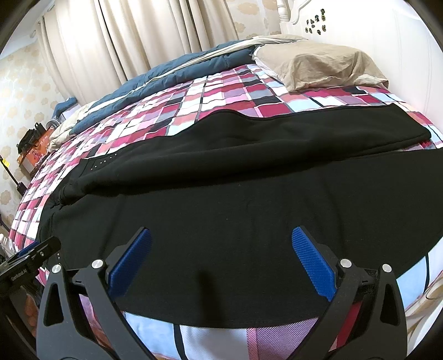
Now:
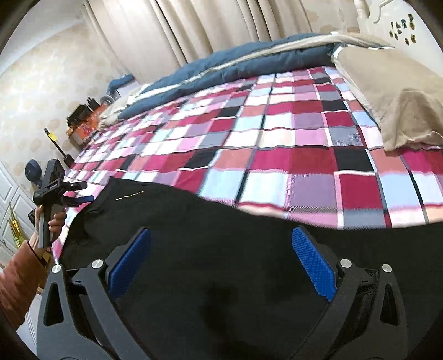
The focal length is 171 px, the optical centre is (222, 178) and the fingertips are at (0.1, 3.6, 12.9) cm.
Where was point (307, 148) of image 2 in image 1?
[234, 103]
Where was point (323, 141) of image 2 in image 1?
[245, 98]
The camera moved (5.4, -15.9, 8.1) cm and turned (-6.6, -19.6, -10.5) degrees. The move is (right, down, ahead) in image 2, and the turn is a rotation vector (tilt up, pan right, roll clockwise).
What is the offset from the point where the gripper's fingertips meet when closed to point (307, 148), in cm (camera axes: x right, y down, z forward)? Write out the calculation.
Match in image 1: (234, 103)
Lens distortion: too large to triangulate
Depth by eye ~ 25.1 cm
Right of the camera ~ 13.9 cm
Down from the camera ~ -4.9 cm
Offset = (right, down, depth) - fingertips = (13.9, -4.9, 25.1) - (0.1, 3.6, 12.9) = (13.8, -8.5, 12.2) cm
Would closing now pinch that exact spot? no
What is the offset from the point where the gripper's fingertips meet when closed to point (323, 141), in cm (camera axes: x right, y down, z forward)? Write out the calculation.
Match in image 1: (245, 98)
Lens distortion: too large to triangulate
Depth by eye ~ 24.7 cm
Right of the camera ~ 17.2 cm
Down from the camera ~ -6.3 cm
Offset = (right, down, depth) - fingertips = (17.2, -6.3, 24.7) - (0.1, 3.6, 12.9) = (17.1, -9.9, 11.8) cm
Would closing now pinch that exact spot? no
